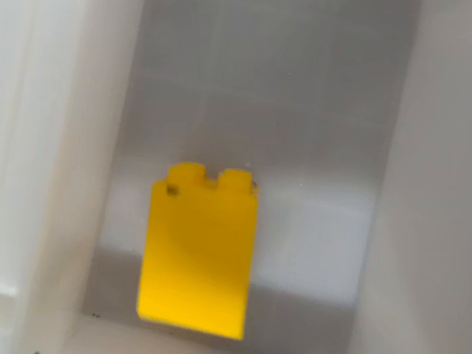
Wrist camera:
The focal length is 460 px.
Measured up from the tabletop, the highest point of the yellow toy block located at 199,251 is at 3.8 cm.
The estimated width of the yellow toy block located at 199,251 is 3.2 cm.
